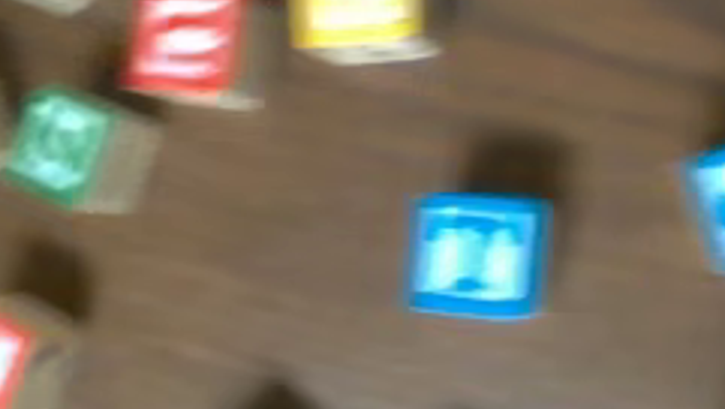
Which way would a fan aimed from the red-lettered block at 203,25 at the green-marked cube at 82,142 push the air, right or left as seen by the camera?
left
From the viewpoint of someone facing the lens, which side is the red-lettered block at 203,25 on when compared to the green-marked cube at 82,142, left or right?
left
If the image is read out row by row starting from the top, is the red-lettered block at 203,25 reached before the green-marked cube at 82,142?
yes
